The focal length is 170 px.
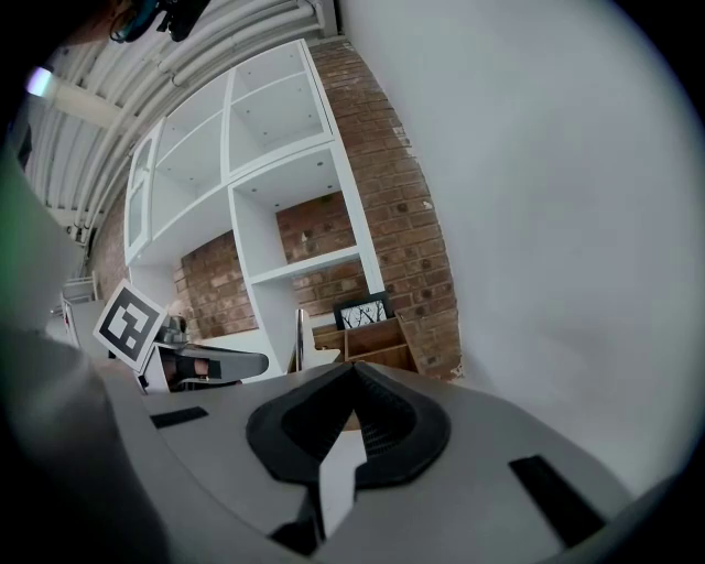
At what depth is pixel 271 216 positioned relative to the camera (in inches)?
20.35

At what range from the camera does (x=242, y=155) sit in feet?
1.245

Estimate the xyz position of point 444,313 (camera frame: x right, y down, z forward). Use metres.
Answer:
(0.382, 0.135, 0.648)

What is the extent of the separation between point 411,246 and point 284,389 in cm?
64.5

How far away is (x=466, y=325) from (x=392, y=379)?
2.256 ft

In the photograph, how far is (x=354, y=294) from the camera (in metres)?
0.653

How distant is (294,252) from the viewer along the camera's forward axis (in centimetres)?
64.9

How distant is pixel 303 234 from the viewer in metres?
0.638

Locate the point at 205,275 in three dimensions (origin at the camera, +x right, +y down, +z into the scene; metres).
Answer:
(-0.764, -0.029, 0.686)

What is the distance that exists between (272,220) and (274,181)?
18.0 centimetres

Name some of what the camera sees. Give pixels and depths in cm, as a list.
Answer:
- container (375, 339): 28.3 cm

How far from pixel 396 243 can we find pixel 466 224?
26.4cm

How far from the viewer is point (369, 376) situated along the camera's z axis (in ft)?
0.283

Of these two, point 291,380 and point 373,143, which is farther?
point 373,143

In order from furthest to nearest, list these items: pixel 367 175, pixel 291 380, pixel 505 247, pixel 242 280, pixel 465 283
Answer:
pixel 242 280 → pixel 367 175 → pixel 465 283 → pixel 505 247 → pixel 291 380

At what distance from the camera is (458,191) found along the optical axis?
424 millimetres

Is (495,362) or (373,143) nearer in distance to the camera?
(495,362)

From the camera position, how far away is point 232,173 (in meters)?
0.315
